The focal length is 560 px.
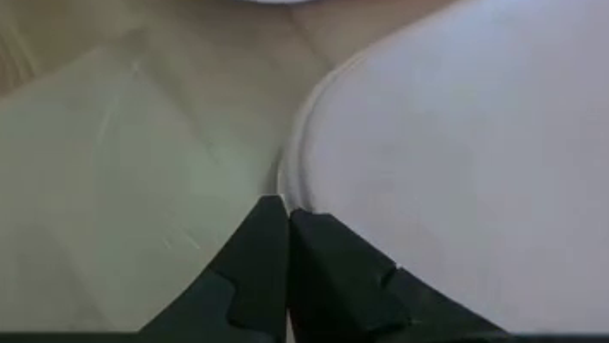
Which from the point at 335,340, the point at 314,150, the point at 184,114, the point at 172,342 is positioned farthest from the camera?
the point at 184,114

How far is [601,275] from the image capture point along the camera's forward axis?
11.6 cm

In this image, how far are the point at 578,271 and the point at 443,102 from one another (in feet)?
0.134

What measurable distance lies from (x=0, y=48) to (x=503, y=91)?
4.66 inches

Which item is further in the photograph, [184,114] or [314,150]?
[184,114]

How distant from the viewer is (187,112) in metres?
0.133

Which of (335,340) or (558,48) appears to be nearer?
(335,340)

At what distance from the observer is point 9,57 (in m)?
0.128

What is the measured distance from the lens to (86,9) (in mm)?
135

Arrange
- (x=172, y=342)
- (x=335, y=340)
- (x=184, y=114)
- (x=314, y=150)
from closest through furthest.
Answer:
(x=172, y=342) → (x=335, y=340) → (x=314, y=150) → (x=184, y=114)

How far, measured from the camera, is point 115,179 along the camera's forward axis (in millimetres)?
125

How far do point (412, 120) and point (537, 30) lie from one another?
3.8cm

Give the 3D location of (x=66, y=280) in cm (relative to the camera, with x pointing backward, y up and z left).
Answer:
(-11.7, -2.4, 5.2)

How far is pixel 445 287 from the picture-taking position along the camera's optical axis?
0.109 m

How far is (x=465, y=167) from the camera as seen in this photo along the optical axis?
0.116 meters

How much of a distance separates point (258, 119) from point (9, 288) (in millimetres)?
68

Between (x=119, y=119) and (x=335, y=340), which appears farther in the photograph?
(x=119, y=119)

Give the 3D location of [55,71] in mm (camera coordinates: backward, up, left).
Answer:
(-129, 25, 62)

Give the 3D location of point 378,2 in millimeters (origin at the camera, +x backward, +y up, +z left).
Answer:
(-145, 44, -19)

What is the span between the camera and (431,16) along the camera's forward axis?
0.410 feet

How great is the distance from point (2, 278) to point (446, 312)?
95 millimetres

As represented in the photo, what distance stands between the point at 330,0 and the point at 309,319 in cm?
8.9

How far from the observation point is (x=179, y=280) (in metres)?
0.122
